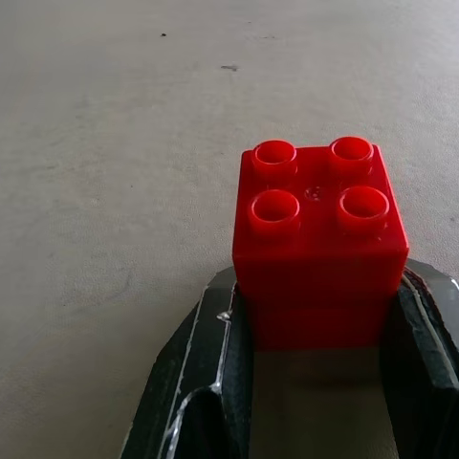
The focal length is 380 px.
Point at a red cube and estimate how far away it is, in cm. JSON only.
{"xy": [318, 240], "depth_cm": 6.8}
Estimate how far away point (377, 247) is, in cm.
6.6
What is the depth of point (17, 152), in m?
0.151
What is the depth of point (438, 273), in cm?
7.8
